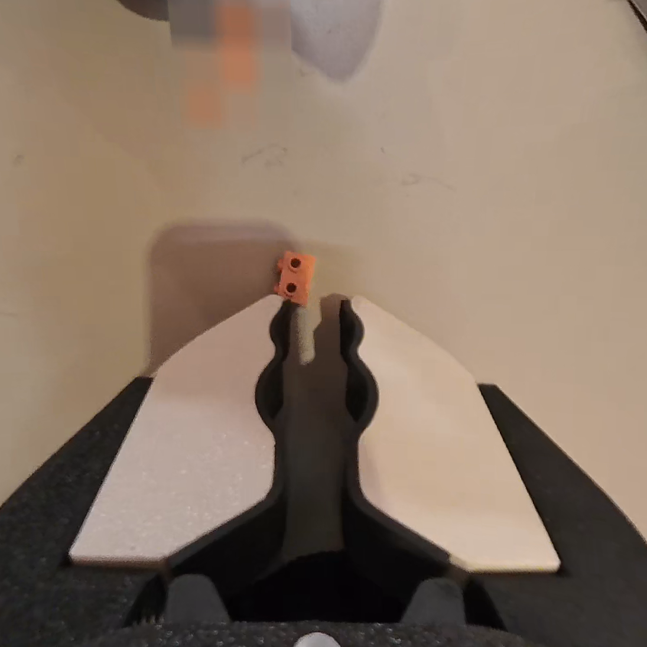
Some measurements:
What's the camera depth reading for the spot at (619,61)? The z-distance from the camera to the spot at (619,61) is 180 mm.
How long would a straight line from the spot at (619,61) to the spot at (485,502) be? The distance from the spot at (619,61) to the spot at (485,502) is 185 mm.
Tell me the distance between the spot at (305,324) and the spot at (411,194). Measured in 3D, the distance from the spot at (305,324) to the spot at (411,194) is 59 mm.
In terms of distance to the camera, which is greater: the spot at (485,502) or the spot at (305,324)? Between the spot at (485,502) and the spot at (305,324), the object deeper in the scene is the spot at (305,324).
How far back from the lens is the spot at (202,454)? The spot at (202,454) has a depth from the camera of 78 mm.
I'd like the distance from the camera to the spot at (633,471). Looking through the camera, the spot at (633,471) is about 156 mm away.
